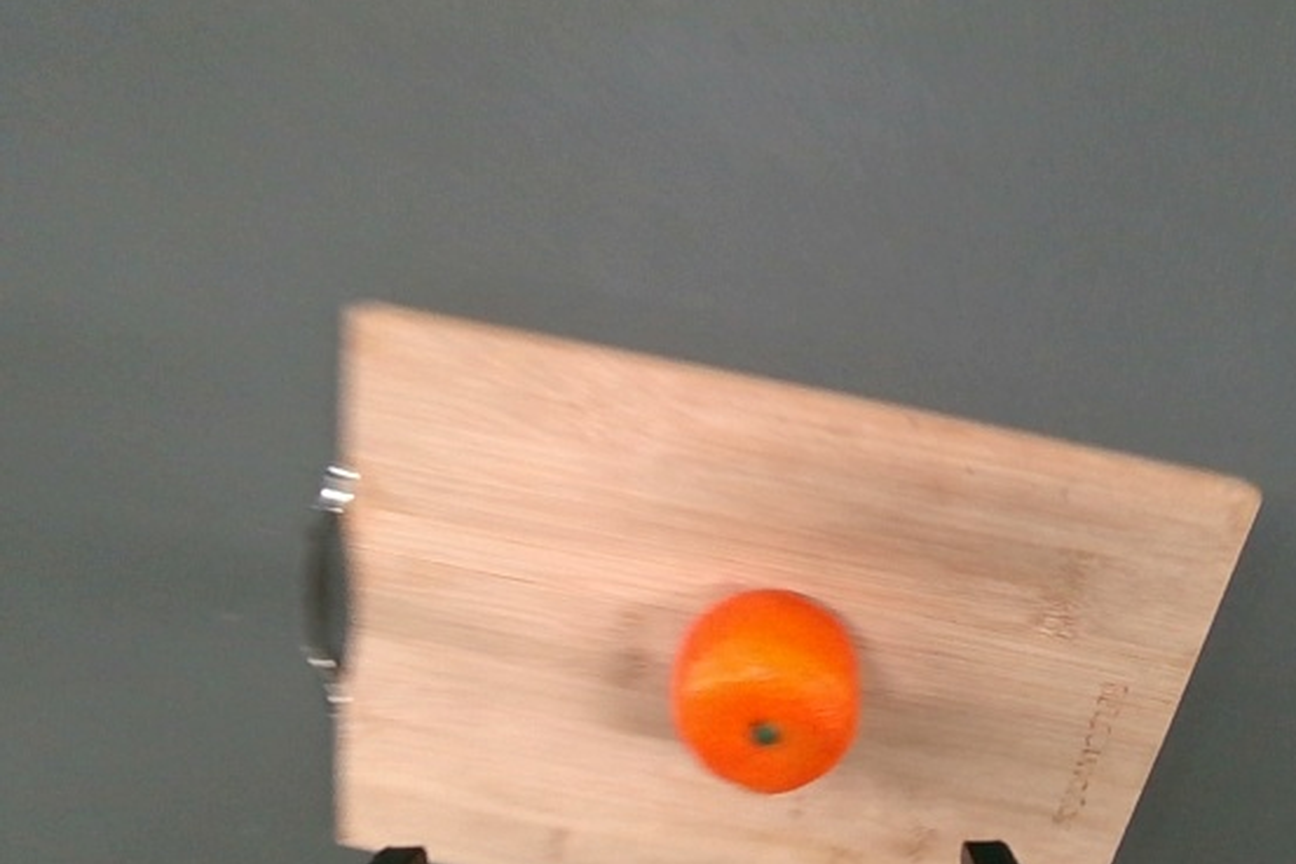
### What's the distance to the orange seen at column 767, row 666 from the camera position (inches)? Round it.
12 inches

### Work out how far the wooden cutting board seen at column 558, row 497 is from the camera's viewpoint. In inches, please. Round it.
13 inches

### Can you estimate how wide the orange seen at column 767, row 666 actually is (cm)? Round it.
6 centimeters

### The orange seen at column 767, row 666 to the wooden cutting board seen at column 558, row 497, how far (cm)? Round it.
10 centimeters

